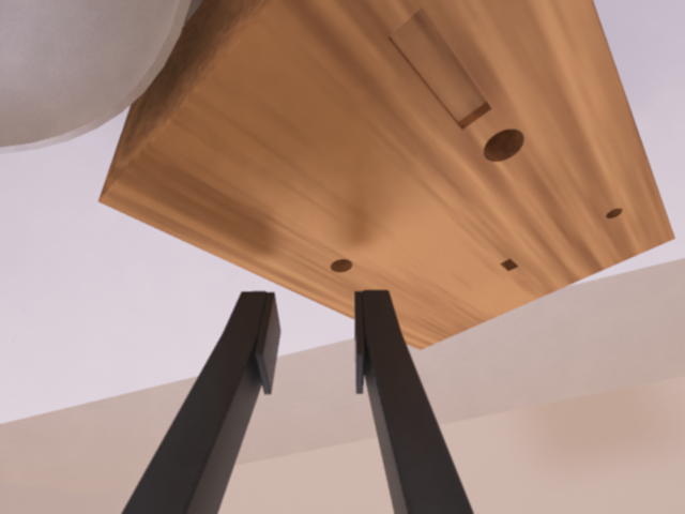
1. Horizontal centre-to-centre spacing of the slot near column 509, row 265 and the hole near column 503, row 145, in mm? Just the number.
67
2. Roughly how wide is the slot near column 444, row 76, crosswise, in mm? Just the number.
9
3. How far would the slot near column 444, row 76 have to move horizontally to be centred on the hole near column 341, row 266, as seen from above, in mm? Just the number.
79
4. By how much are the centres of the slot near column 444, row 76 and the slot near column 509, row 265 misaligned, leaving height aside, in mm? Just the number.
96
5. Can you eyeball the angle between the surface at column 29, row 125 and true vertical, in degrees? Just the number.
7
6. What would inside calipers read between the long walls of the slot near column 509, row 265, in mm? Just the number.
5
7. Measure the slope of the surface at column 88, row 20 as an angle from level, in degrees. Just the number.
45
